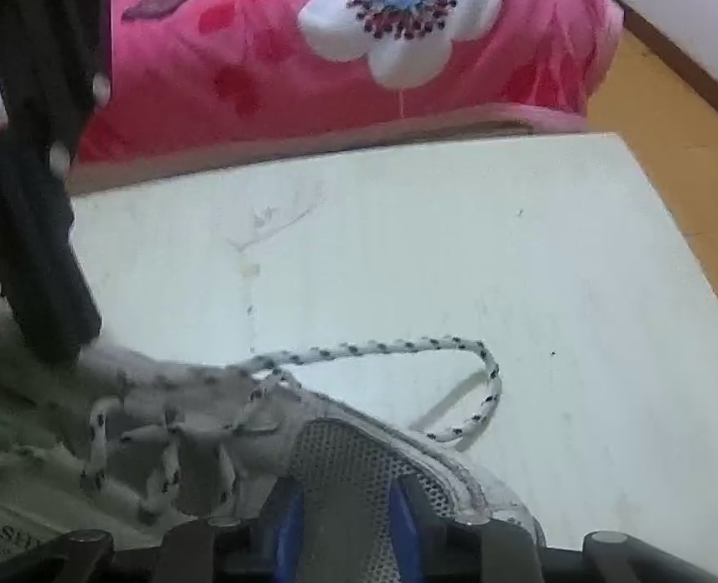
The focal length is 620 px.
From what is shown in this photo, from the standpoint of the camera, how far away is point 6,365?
156mm

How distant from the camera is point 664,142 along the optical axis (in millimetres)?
1298

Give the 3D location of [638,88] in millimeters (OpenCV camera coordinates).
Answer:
(719, -537, 1462)

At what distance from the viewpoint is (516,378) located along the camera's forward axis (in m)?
0.249

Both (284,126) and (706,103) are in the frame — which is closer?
(284,126)

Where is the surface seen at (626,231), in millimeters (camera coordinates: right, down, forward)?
(136, -33, 301)

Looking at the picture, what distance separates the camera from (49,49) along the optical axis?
15.3 centimetres

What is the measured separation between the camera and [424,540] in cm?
9.9

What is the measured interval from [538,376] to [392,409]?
0.203 feet

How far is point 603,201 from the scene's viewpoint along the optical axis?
31.7 cm

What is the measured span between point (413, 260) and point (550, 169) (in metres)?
0.105

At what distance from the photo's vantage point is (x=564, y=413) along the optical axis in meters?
0.236

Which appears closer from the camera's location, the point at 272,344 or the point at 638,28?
the point at 272,344

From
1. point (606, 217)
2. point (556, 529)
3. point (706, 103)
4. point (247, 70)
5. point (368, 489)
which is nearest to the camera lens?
point (368, 489)

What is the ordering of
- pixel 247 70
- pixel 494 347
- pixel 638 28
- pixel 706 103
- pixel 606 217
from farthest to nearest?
pixel 638 28
pixel 706 103
pixel 247 70
pixel 606 217
pixel 494 347

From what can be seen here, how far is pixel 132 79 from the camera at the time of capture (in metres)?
0.708

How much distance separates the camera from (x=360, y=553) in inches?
5.63

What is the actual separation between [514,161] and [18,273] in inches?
10.64

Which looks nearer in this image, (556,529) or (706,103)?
(556,529)

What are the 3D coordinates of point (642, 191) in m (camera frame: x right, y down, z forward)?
(0.155, -0.058, 0.321)

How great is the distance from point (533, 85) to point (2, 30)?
0.702 metres

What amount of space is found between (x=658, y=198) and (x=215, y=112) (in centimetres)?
58.0

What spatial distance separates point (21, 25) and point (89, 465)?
12.0 cm
